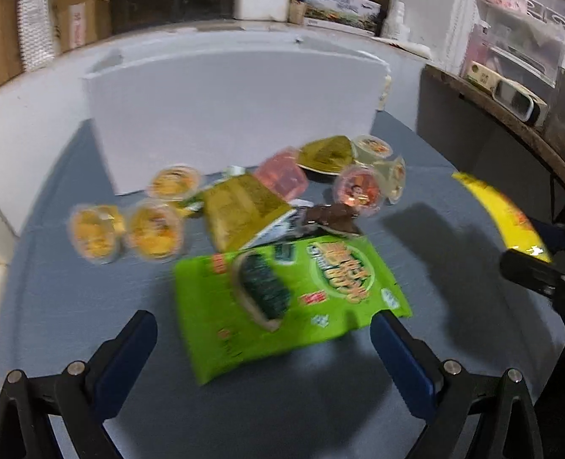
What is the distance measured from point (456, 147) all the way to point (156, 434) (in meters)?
1.21

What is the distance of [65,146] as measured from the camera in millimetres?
273

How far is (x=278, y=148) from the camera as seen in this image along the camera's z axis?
0.823 ft

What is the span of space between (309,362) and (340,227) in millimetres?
93

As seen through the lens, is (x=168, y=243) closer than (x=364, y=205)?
Yes

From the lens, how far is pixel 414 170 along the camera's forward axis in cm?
30.1

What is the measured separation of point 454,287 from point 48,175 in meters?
0.47

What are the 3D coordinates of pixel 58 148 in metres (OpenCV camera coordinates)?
(-0.477, -0.182, 0.384)

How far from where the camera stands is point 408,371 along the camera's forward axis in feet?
0.24

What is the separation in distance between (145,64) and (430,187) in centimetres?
32.0

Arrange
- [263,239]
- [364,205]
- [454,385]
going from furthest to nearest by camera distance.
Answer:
[364,205], [263,239], [454,385]

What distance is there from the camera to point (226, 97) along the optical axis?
0.19 meters

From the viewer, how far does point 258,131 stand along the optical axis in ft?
0.75

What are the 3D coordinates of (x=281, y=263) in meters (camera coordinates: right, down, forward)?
(-0.001, 0.021, 0.161)

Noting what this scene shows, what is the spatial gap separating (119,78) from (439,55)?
850 millimetres

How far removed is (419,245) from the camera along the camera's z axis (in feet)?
0.69

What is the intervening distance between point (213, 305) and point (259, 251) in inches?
1.84

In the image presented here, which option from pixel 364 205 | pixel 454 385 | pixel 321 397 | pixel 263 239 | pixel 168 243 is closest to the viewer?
pixel 454 385

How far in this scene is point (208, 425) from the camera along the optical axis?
10.4 cm

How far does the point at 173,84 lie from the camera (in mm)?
161

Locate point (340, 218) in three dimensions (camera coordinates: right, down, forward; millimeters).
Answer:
(42, -8, 185)

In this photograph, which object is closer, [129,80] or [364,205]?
[129,80]

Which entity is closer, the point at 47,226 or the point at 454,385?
the point at 454,385
